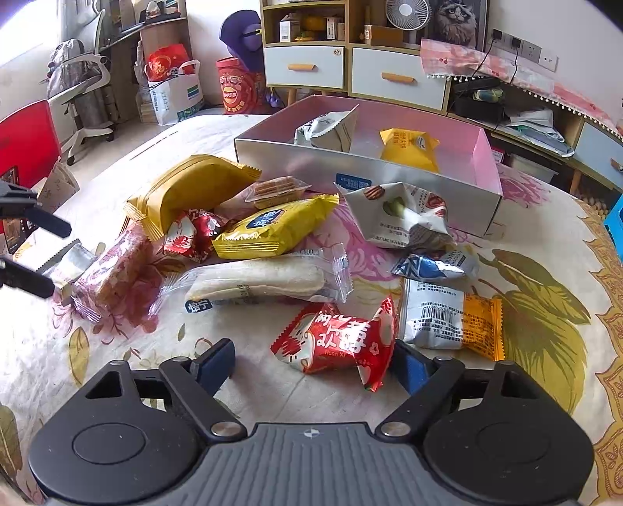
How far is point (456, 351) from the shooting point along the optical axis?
0.156 m

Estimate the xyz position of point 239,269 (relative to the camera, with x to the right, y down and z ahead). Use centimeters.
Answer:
(-4.5, -0.3, 17.2)

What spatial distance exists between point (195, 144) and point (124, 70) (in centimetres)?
212.9

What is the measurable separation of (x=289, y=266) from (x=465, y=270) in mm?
112

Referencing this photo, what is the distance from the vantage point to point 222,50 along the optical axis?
4.161 ft

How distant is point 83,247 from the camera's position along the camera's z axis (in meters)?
0.219

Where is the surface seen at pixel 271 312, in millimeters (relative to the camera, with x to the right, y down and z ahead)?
(-26, 23, 179)

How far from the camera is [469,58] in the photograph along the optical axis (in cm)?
69.3

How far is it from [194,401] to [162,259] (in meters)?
0.186

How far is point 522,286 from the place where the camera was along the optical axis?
7.41 inches

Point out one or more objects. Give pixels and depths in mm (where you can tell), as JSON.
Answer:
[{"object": "yellow biscuit pack", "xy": [272, 230], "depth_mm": 179}, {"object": "pink box", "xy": [389, 171], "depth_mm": 221}, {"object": "clear-wrapped bread", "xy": [256, 276]}, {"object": "big yellow packet", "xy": [187, 191], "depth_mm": 213}, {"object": "silver-orange packet", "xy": [447, 315], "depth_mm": 159}, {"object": "red candy packet", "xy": [334, 343], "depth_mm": 135}]

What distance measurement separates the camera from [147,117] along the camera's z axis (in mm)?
1546

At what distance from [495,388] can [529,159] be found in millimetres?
1194

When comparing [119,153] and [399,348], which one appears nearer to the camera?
[399,348]

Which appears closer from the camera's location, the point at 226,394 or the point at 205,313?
the point at 226,394

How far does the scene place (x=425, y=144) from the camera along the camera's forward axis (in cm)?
27.3

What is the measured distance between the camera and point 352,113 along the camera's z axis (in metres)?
0.262

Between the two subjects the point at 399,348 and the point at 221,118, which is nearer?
the point at 399,348
